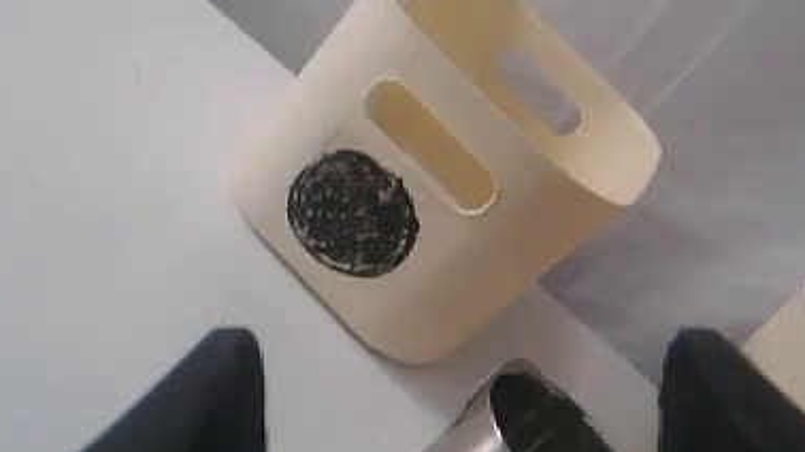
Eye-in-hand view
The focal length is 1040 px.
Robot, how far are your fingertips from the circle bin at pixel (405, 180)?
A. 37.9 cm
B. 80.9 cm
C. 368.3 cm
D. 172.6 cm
A. 37.9 cm
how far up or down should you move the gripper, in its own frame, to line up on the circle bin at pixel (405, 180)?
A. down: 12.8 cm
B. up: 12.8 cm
A. down: 12.8 cm
